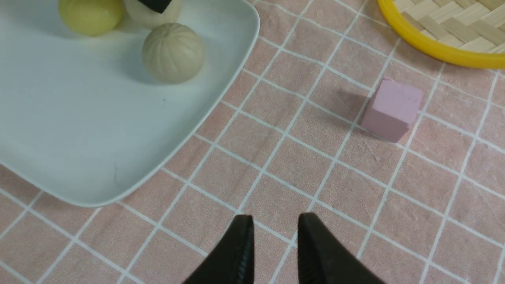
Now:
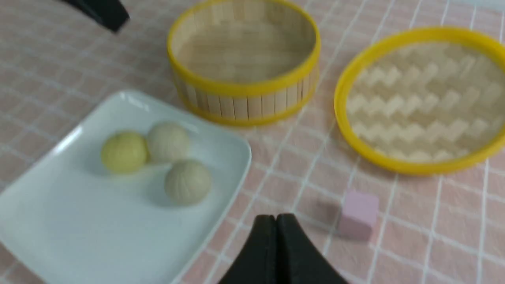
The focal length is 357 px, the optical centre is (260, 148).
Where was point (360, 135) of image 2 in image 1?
[404, 13]
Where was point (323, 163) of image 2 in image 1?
[351, 43]
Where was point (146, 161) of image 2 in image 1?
[121, 24]
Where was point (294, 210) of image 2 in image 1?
[309, 99]
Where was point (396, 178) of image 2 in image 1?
[442, 68]
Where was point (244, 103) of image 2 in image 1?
out of view
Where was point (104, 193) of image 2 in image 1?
[69, 62]
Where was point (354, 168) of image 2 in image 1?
[391, 52]
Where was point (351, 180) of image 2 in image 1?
[385, 67]
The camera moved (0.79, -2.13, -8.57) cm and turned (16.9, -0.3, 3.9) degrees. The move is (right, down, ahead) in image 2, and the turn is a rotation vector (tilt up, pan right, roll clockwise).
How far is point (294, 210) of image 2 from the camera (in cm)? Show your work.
Match in image 1: (309, 99)
Lens distortion: small
Corrected for the turn = (309, 99) rotated by (-16.9, 0.3, -3.9) degrees = (311, 202)
Shift in x = 311 - 294 = 17 px
Pixels from centre = 311 - 260 = 51 px
Depth = (focal length * move right - pixels from centre * move ahead) / shift = (357 * 0.79 - 51 * (-8.57)) / 17 = (282.03 - (-437.07)) / 17 = 719.1 / 17 = 42.3 cm
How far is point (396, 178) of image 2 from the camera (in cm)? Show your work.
Match in image 1: (442, 68)
Lens distortion: small
Corrected for the turn = (442, 68) rotated by (-16.9, 0.3, -3.9) degrees = (437, 163)
Shift in x = 437 - 396 = 41 px
Pixels from centre = 437 - 260 = 177 px
Depth = (focal length * move right - pixels from centre * move ahead) / shift = (357 * 0.79 - 177 * (-8.57)) / 41 = (282.03 - (-1516.89)) / 41 = 1798.92 / 41 = 43.9 cm
